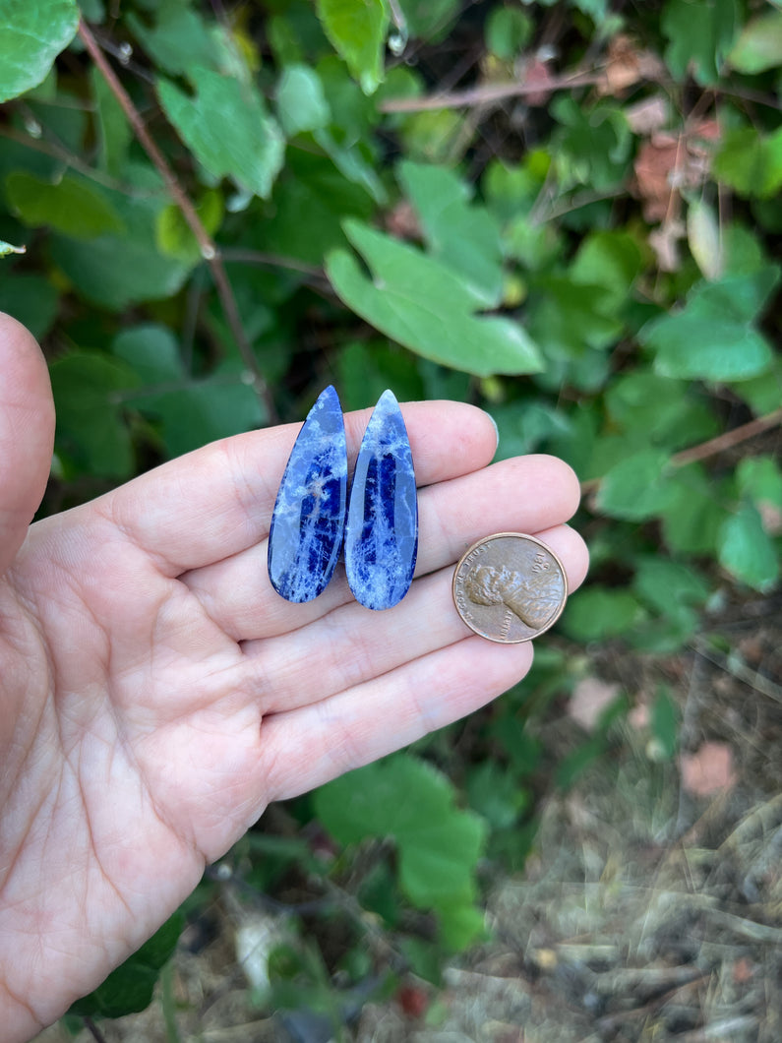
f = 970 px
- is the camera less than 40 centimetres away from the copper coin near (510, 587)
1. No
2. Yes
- 2
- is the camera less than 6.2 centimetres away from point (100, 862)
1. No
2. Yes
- 1
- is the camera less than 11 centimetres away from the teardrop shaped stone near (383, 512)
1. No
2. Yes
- 1
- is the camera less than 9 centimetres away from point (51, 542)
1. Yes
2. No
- 2
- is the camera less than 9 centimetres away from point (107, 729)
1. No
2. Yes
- 1
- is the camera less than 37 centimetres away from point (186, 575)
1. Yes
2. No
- 1
